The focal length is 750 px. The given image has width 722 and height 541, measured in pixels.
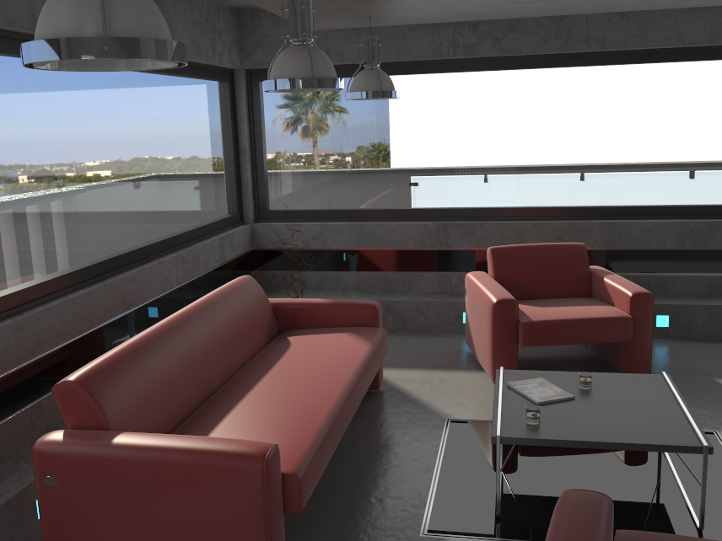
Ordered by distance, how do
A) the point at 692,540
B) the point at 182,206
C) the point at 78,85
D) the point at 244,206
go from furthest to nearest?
the point at 244,206 > the point at 182,206 > the point at 78,85 > the point at 692,540

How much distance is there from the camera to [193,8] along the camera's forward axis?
6.05 meters

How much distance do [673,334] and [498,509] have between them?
3.51 metres

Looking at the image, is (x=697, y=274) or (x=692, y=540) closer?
(x=692, y=540)

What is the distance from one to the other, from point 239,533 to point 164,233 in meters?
3.39

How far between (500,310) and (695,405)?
1.41 m

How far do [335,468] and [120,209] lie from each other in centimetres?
240

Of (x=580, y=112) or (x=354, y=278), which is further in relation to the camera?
(x=354, y=278)

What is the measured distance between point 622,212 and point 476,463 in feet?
11.5

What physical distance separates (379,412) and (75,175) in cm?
249

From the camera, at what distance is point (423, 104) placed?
23.1ft

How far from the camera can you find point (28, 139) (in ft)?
13.9

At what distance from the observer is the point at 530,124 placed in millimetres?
6877

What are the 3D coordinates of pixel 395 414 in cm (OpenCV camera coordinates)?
(23, 96, 499)

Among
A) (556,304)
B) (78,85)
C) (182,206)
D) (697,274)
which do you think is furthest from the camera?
(697,274)

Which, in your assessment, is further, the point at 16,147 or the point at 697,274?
the point at 697,274

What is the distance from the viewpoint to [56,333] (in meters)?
4.27

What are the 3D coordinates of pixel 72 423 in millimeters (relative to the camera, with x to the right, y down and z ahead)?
(-1246, 662, 3241)

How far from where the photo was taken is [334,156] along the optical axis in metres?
7.30

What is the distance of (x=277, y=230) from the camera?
7.37 meters

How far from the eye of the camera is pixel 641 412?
12.5ft

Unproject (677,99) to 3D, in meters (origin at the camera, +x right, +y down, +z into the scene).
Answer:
(2.80, -1.51, 6.59)

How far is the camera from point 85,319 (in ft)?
14.9
